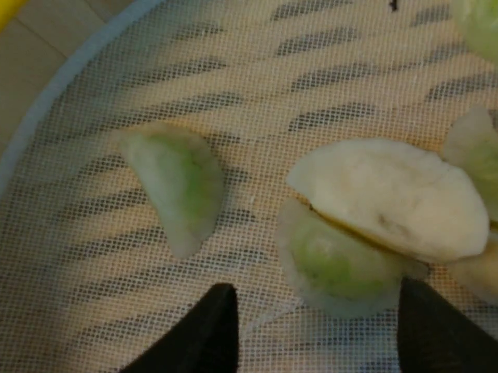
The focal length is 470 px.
the whitish dumpling at (395, 199) width, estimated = 3 centimeters.
length of the whitish dumpling at (395, 199) = 5 centimeters.
the whitish dumpling at (395, 199) z-depth = 13 centimeters.
camera-to-pale green dumpling at (333, 264) distance = 13 centimeters.
